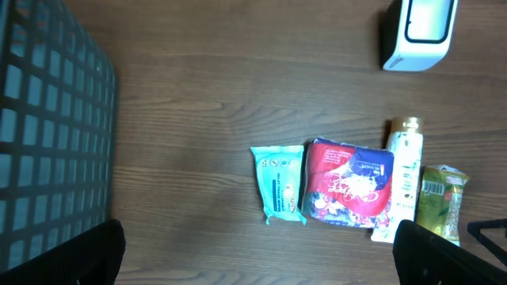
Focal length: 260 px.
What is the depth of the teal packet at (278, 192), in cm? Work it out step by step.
Real size ≈ 11.5 cm
Edge pixels: (277, 147), (279, 218)
Apparent size = √((279 - 277)² + (218 - 147)²) = 71 px
Distance = focal length × real size / apparent size = 260 × 11.5 / 71 = 42.1 cm
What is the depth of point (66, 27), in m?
0.277
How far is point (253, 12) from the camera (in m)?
0.475
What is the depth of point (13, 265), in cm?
21.3
